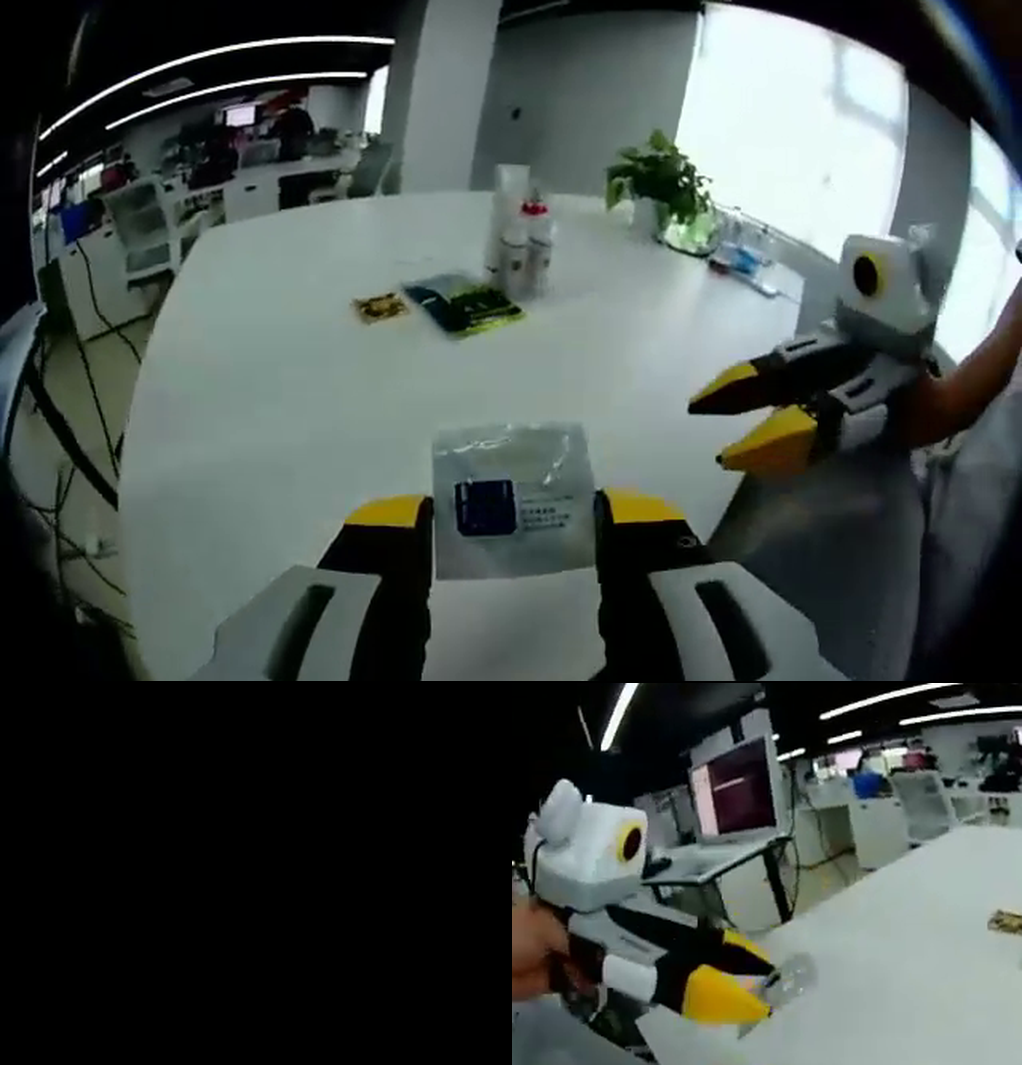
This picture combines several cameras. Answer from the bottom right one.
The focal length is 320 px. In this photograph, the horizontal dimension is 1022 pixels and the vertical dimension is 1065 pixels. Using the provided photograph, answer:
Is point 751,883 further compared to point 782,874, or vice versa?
point 782,874

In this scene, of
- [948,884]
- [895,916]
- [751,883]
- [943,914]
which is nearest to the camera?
[943,914]

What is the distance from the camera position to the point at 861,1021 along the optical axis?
27.4cm

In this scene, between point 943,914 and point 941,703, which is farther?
point 941,703

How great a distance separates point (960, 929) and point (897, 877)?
28.3cm

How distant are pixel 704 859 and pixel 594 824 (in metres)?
0.564

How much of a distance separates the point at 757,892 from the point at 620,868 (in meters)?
1.959

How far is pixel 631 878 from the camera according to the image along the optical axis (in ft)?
0.701

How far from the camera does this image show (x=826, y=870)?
3447 mm

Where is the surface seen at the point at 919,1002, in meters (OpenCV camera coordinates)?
(0.150, 0.126, 0.271)

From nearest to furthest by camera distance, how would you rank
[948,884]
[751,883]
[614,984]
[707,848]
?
1. [614,984]
2. [948,884]
3. [707,848]
4. [751,883]

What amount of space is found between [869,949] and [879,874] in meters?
0.332

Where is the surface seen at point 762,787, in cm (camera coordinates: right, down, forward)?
(-1.8, -19.9, 72.2)

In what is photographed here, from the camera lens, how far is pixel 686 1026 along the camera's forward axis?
14.05 inches

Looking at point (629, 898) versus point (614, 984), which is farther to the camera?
point (629, 898)

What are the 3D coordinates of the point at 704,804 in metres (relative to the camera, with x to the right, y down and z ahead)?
(-0.186, -0.203, 0.905)

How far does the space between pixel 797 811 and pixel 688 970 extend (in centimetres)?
357.7

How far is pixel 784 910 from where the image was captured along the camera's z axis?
958 millimetres

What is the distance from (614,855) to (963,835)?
0.998 metres

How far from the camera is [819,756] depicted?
513.5 centimetres

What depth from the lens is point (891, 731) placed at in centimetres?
497.5

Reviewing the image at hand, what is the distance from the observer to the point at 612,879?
186 millimetres

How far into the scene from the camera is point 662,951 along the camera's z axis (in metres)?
0.178
